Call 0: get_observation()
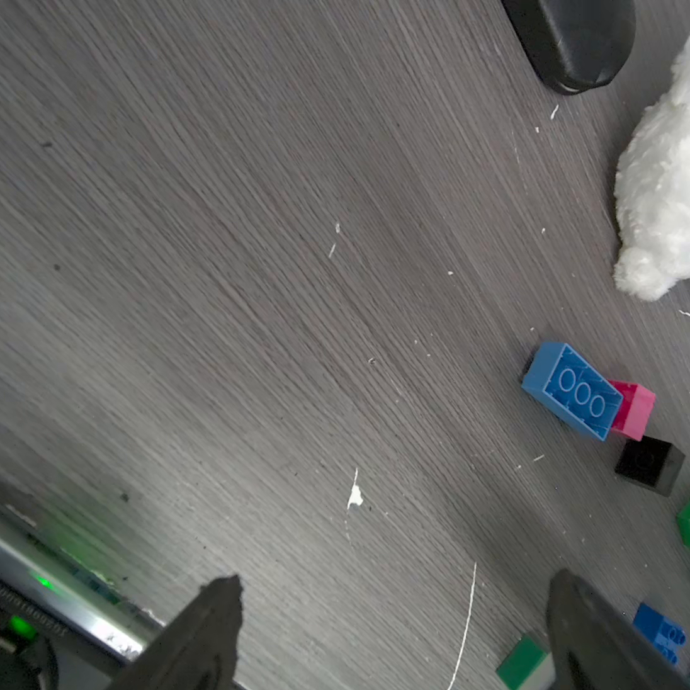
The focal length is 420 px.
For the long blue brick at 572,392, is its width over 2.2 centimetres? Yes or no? Yes.
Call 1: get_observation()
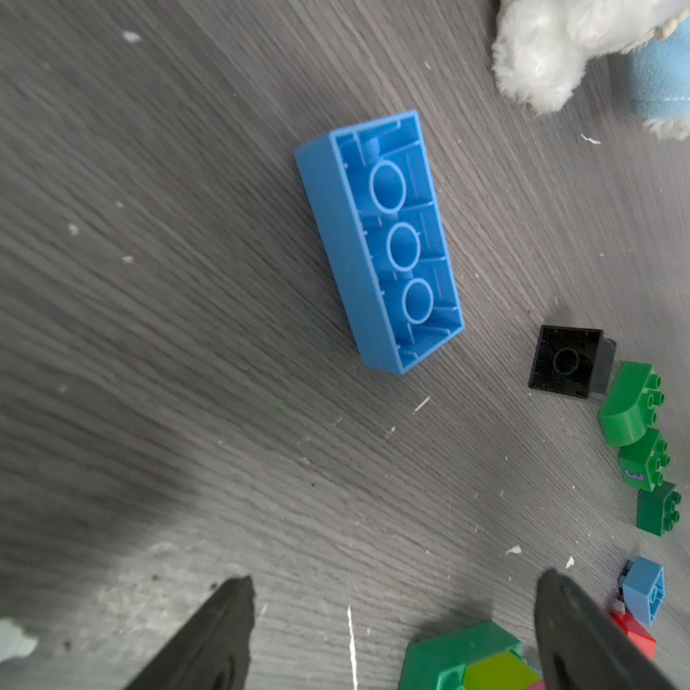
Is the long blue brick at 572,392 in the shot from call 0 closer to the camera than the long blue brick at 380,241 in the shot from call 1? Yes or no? No.
